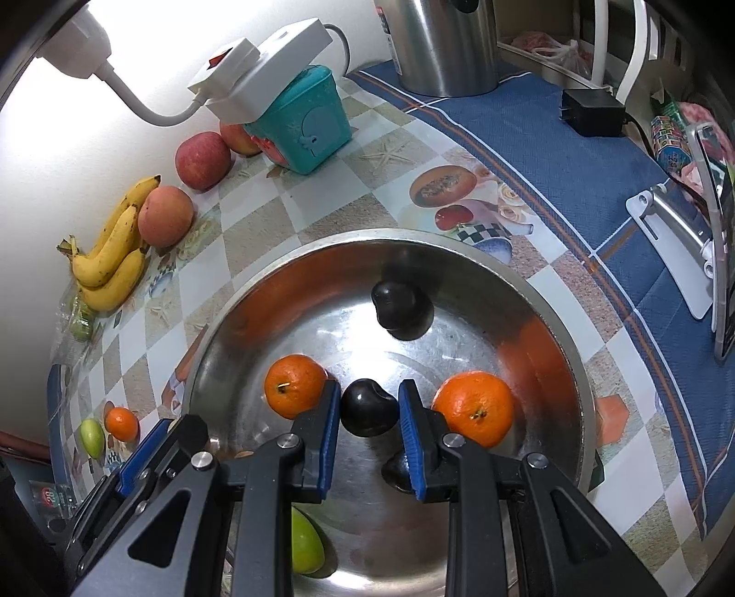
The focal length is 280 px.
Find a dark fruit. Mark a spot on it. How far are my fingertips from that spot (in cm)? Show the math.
Where the fingertips would meet: at (368, 393), depth ~ 12.9 cm
Dark fruit: at (368, 411), depth ~ 11.3 cm
Ahead = object depth - fingertip depth = 11.3 - 12.9 = -1.6 cm
Right of the fingertips ~ 0.0 cm
Down from the fingertips ~ 0.4 cm
Distance = sqrt(ahead**2 + right**2 + down**2) = sqrt((-1.6)**2 + 0.0**2 + 0.4**2) = 1.6 cm
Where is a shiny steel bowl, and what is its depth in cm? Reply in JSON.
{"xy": [310, 303], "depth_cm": 17.7}
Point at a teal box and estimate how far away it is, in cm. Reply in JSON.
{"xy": [304, 125], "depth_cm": 19.0}
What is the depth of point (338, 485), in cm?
14.4
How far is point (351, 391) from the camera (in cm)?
11.8
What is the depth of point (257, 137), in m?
0.207
